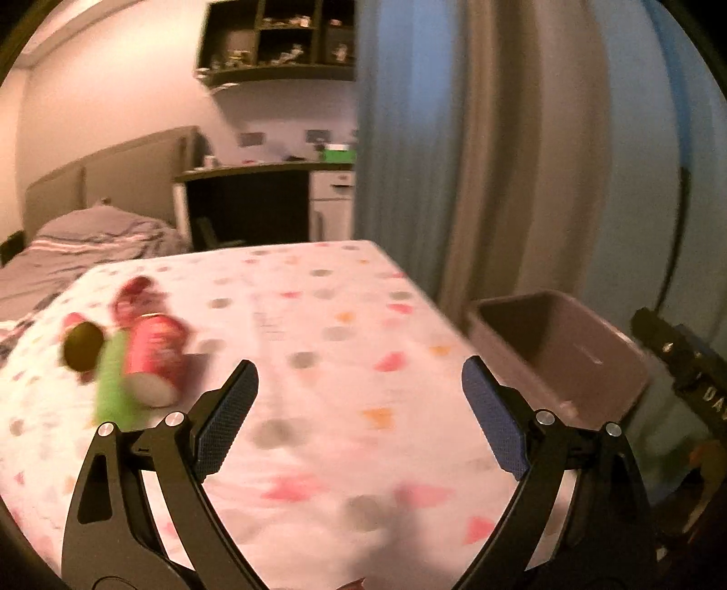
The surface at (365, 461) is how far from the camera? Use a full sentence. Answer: From where the picture was taken, the surface at (365, 461) is about 18.6 centimetres away.
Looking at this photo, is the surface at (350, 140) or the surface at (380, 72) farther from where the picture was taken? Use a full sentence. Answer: Of the surface at (350, 140) and the surface at (380, 72), the more distant from the viewpoint is the surface at (350, 140).
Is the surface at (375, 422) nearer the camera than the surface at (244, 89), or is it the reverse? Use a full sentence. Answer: Of the surface at (375, 422) and the surface at (244, 89), the shallower in depth is the surface at (375, 422).
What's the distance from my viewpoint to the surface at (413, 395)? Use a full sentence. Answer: The depth of the surface at (413, 395) is 25.0 centimetres.
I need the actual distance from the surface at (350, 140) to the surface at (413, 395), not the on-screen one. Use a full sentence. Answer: In the real scene, the surface at (350, 140) and the surface at (413, 395) are separated by 186.5 centimetres, point to point.
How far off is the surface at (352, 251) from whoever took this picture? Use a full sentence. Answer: From the lens, the surface at (352, 251) is about 58.6 centimetres away.
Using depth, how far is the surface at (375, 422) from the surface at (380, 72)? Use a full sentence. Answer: As the crow flies, the surface at (375, 422) to the surface at (380, 72) is 110.2 centimetres.
